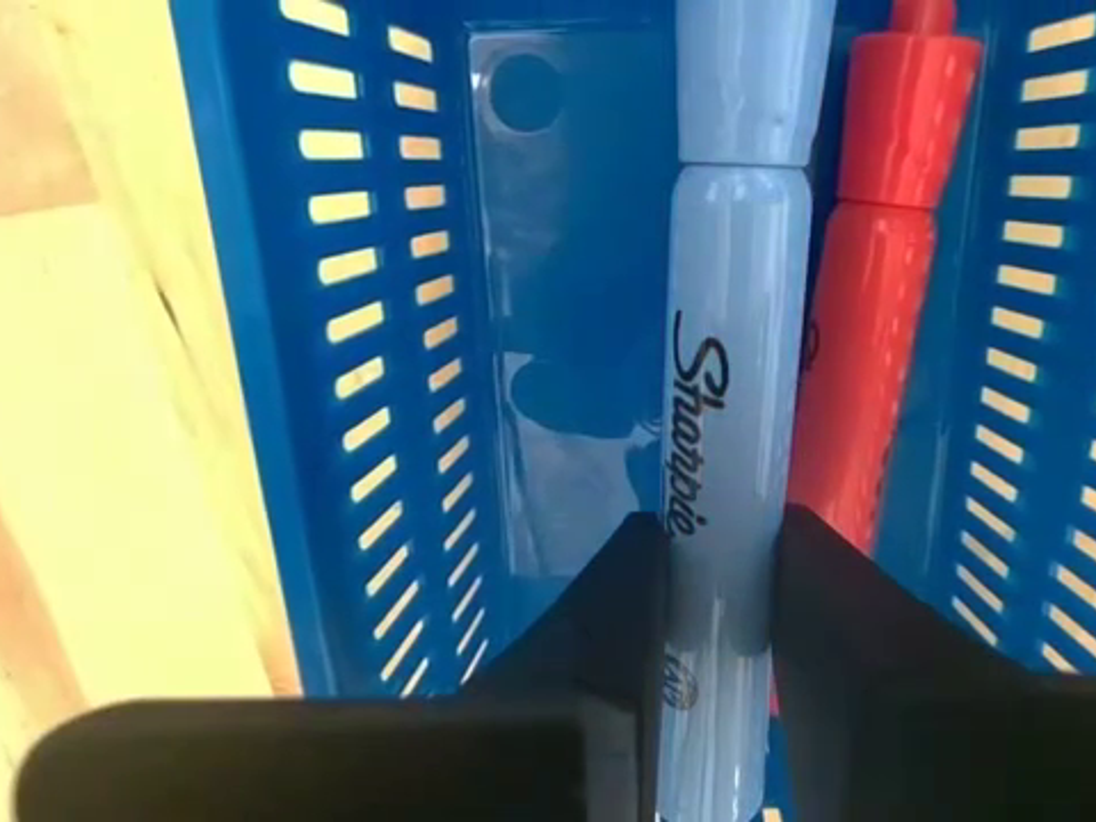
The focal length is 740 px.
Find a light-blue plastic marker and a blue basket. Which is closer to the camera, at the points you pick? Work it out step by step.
Light-blue plastic marker: at (750, 42), depth ≈ 7.7 cm
Blue basket: at (437, 138), depth ≈ 11.4 cm
Comparison: 7.7 < 11.4
Closer: light-blue plastic marker
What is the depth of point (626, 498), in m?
0.14
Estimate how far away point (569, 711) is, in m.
0.03
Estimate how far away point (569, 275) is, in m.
0.13
